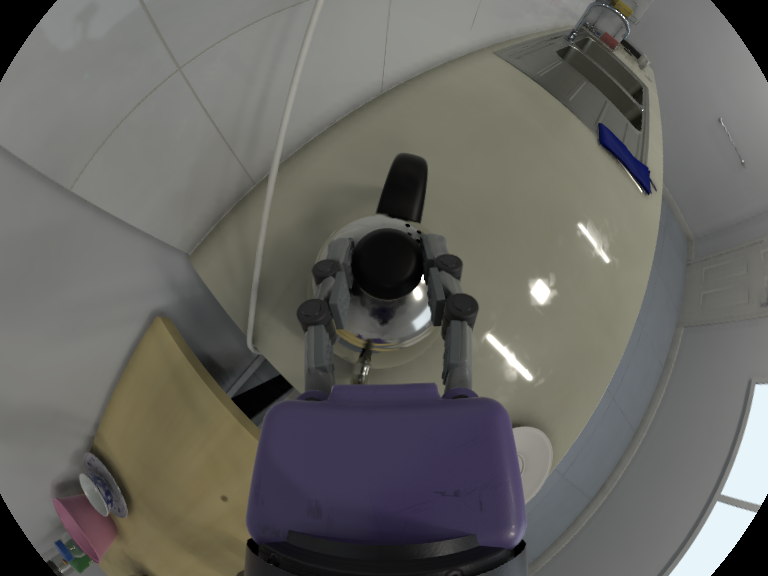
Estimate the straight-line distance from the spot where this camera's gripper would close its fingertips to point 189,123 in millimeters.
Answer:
232

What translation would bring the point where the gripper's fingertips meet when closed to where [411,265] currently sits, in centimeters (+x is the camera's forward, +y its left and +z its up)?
(-0.8, -1.1, -0.1)

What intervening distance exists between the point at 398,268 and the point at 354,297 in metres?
0.04

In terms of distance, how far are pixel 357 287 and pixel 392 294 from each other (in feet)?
0.09

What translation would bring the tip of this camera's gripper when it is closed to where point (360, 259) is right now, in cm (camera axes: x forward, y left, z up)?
(-0.8, 1.3, 0.1)

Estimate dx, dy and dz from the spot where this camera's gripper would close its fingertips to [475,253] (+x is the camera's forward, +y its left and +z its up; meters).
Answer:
(0.187, -0.114, 0.032)

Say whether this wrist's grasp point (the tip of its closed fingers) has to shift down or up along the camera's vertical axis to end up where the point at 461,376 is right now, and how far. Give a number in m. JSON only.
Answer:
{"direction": "down", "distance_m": 0.040}

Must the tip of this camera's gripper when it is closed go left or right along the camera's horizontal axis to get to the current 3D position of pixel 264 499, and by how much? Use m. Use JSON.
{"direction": "left", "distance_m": 0.027}

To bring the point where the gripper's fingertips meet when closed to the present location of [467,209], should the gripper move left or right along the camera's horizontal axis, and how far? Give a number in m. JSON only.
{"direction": "right", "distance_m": 0.109}

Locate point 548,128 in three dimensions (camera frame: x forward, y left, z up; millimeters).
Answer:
(374, -320, 310)

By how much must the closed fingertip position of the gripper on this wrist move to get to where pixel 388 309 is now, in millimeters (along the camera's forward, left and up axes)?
(13, -1, -24)

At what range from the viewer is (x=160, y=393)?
0.879ft

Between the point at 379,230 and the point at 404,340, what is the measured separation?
6.6 cm

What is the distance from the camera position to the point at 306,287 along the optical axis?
11.66 inches

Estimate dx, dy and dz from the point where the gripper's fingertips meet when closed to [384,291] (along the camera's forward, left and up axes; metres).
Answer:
(-0.008, 0.002, -0.014)

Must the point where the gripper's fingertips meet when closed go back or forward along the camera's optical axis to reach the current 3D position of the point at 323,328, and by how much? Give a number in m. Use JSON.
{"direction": "back", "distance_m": 0.038}

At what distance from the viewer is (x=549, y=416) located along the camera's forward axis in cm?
28.9

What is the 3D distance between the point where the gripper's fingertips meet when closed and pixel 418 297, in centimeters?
2.9

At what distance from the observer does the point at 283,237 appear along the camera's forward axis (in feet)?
1.00

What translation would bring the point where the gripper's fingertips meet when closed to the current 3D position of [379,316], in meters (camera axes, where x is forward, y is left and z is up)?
(0.014, 0.004, -0.028)
